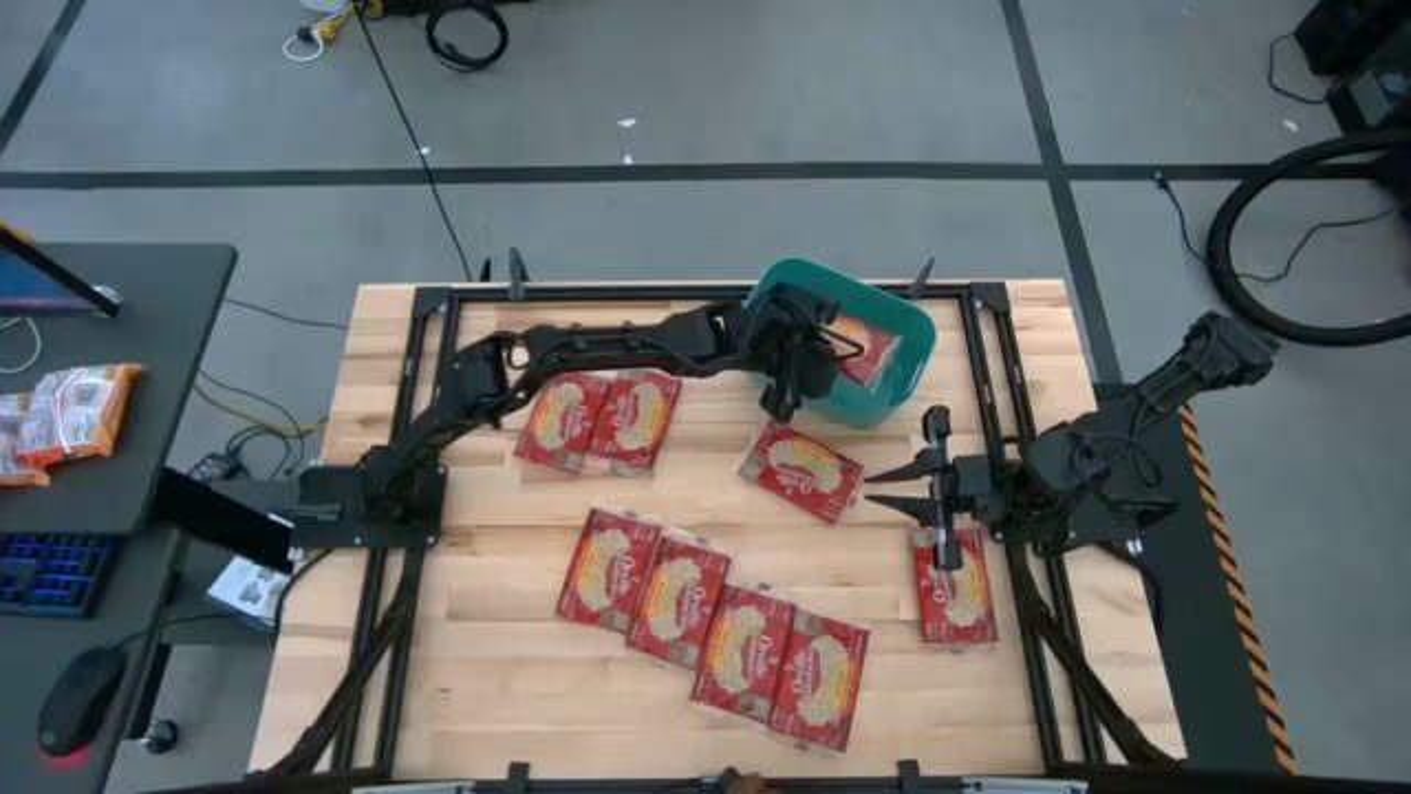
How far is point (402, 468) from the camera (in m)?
0.876
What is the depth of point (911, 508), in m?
0.775
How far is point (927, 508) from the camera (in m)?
0.763
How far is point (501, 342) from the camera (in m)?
0.794
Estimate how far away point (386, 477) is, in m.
0.887
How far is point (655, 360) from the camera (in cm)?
81.5
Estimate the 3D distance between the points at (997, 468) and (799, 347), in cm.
27.8
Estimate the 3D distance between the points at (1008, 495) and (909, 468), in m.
0.107
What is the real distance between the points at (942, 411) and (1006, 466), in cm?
9.1
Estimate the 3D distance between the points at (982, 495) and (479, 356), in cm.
55.1
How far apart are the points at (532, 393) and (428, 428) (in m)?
0.153
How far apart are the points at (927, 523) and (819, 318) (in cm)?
29.2
